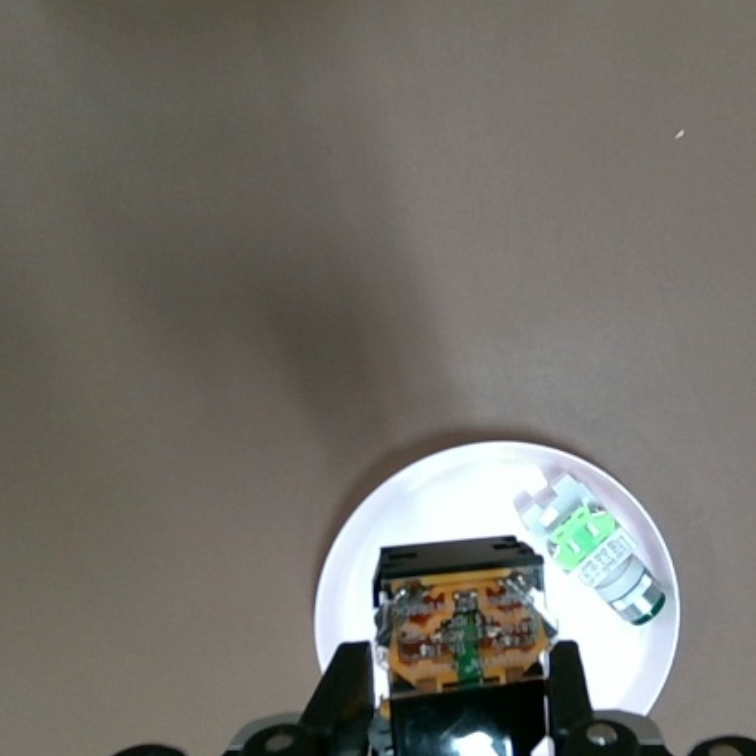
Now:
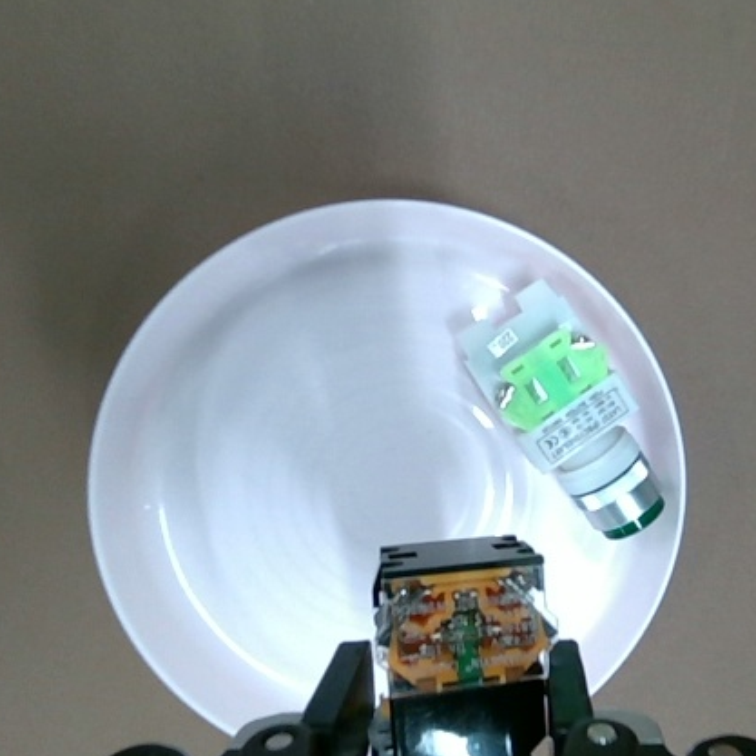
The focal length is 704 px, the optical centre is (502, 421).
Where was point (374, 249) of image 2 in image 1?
[455, 467]
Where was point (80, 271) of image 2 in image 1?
[291, 507]
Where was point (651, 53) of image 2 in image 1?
[616, 316]
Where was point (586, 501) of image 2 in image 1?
[616, 604]
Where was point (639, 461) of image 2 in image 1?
[644, 575]
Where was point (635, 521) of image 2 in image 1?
[648, 612]
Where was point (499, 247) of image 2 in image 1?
[538, 457]
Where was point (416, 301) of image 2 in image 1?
[492, 494]
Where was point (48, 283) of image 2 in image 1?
[273, 517]
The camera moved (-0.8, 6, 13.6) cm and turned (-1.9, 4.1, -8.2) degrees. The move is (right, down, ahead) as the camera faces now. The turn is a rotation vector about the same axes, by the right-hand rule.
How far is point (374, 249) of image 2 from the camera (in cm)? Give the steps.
Same point in image 1: (455, 467)
Lens distortion: small
Corrected for the turn = (455, 467) rotated by (1.9, -4.1, 8.2) degrees = (400, 433)
Shift in y = 433 − 249 = 184 px
Pixels from centre = 433 − 421 = 12 px
Depth = (focal length × move down − pixels from centre × move ahead) ÷ shift = (704 × 6 − 12 × 13.6) ÷ 184 = (4224 − 163.2) ÷ 184 = 4060.8 ÷ 184 = 22.1 cm
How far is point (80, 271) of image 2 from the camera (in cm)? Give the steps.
Same point in image 1: (291, 507)
Lens distortion: small
Corrected for the turn = (291, 507) rotated by (1.9, -4.1, 8.2) degrees = (227, 450)
Shift in y = 450 − 271 = 179 px
Pixels from centre = 450 − 421 = 29 px
Depth = (focal length × move down − pixels from centre × move ahead) ÷ shift = (704 × 6 − 29 × 13.6) ÷ 179 = (4224 − 394.4) ÷ 179 = 3829.6 ÷ 179 = 21.4 cm
